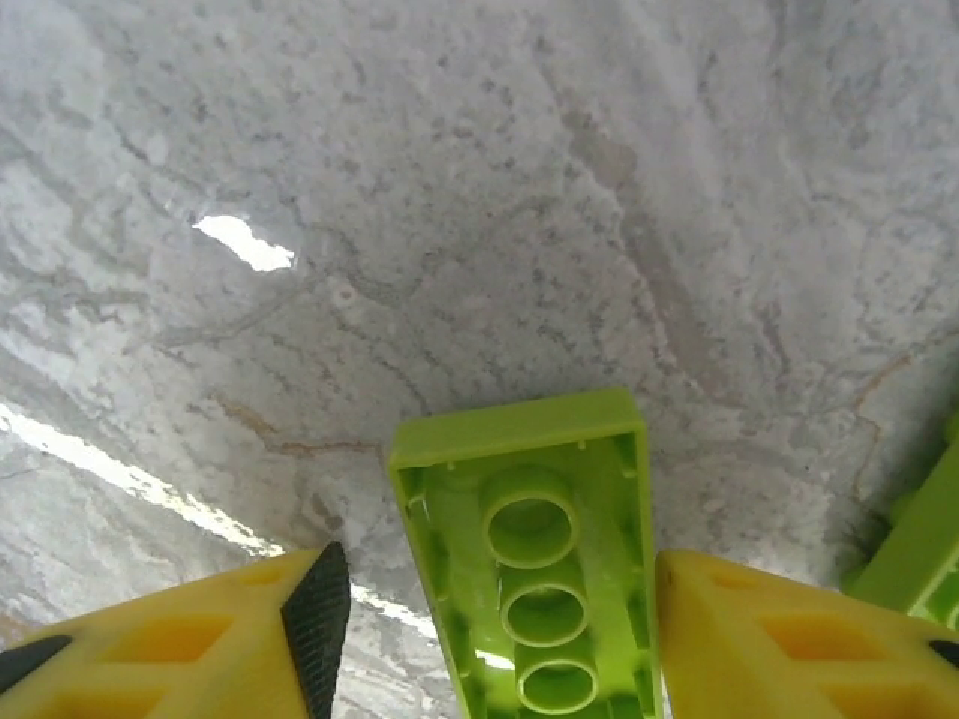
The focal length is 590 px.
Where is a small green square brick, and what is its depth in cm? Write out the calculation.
Pixel: (525, 498)
Opposite edges: (417, 566), (652, 553)
Span in the image = √((652 − 417)² + (566 − 553)²) = 235 px
Actual span ≈ 3.1 cm
Depth = focal length × actual span ÷ span in the image = 590 × 3.1 ÷ 235 = 7.8 cm
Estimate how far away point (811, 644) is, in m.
0.070
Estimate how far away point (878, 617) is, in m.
0.066
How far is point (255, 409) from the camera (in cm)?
8.4
